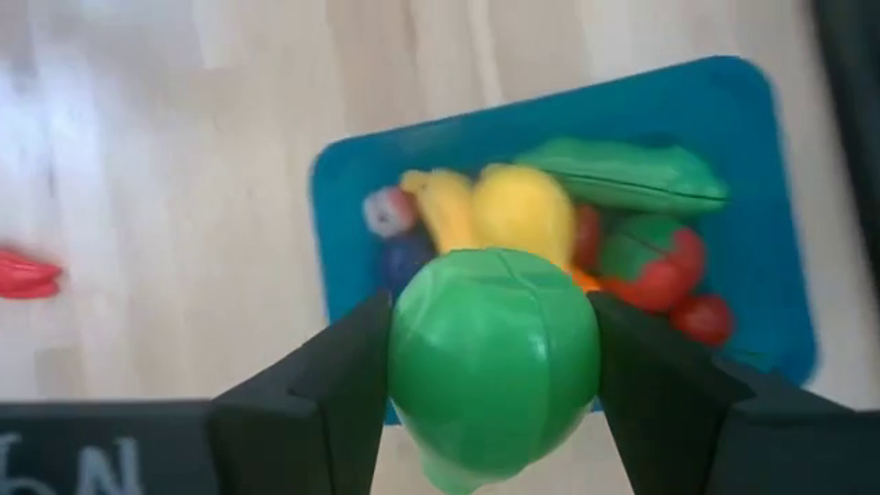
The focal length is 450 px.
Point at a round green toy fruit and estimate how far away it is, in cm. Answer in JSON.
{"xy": [492, 345], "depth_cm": 8.5}
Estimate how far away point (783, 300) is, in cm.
18.6
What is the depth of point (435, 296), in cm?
9.3
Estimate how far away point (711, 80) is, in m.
0.176
